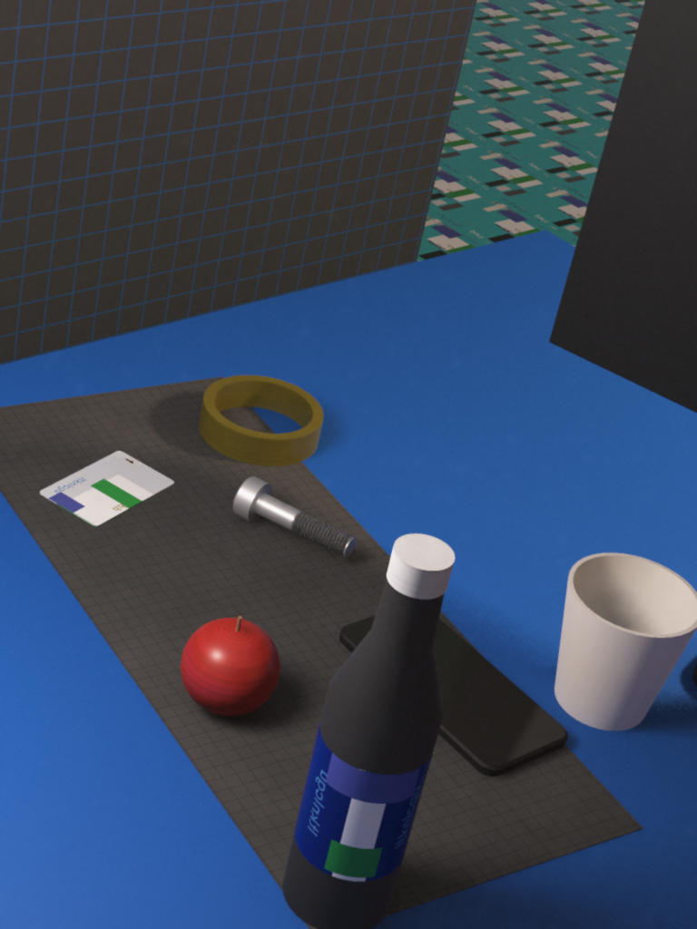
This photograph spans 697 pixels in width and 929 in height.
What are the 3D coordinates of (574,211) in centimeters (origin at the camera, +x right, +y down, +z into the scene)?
(46.1, -51.7, 364.3)

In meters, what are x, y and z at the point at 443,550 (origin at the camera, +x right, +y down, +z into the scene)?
(0.046, 0.041, 0.857)

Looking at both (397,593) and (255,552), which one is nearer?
(397,593)

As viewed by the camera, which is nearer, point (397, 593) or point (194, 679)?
point (397, 593)

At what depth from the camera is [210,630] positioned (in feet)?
3.485

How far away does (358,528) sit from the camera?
127.8cm

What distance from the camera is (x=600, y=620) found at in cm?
108.7

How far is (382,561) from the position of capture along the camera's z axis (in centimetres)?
124.9

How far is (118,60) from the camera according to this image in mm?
1522

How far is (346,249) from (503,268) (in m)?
0.226

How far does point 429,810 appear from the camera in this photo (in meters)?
1.043

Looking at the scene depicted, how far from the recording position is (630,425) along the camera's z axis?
4.873ft

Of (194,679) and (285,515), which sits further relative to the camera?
(285,515)

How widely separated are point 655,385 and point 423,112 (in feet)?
2.307

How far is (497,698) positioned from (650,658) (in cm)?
10.2

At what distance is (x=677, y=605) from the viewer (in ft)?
3.754

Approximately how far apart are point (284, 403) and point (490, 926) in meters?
0.525

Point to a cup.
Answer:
[613, 657]
